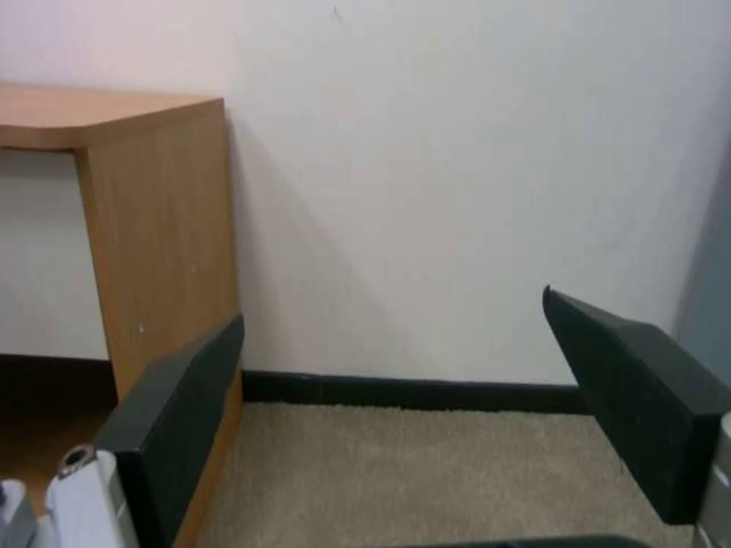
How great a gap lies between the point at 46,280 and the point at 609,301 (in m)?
0.834

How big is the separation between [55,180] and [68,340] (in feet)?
0.388

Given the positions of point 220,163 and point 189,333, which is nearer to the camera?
point 189,333

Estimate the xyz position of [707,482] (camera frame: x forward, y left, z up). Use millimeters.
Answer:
(72, -67, -30)

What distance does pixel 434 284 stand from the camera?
687mm

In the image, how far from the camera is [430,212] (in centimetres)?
64.9

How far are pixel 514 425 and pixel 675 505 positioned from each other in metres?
0.727

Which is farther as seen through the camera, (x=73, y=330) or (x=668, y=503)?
(x=73, y=330)

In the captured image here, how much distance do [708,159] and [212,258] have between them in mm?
823

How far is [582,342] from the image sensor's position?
10.2cm

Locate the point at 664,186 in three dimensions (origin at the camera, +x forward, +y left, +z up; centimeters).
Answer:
(63.4, -51.6, 11.8)

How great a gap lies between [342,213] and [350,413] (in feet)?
0.994

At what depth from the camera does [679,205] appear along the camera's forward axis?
25.33 inches

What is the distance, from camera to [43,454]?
54.3 cm

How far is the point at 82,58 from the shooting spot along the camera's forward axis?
0.580 m

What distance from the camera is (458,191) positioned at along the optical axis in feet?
2.095

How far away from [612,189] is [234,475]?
746 millimetres

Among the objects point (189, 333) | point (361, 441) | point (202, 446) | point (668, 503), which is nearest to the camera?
point (668, 503)

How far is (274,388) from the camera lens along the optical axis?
2.435 ft

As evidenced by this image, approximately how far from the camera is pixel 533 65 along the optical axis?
583 mm

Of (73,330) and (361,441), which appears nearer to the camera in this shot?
(73,330)

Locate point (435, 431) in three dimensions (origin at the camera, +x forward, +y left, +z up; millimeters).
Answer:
(720, -134, -225)

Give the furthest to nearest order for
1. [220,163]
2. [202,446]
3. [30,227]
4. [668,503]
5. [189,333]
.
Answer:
[220,163] > [189,333] > [30,227] > [202,446] > [668,503]
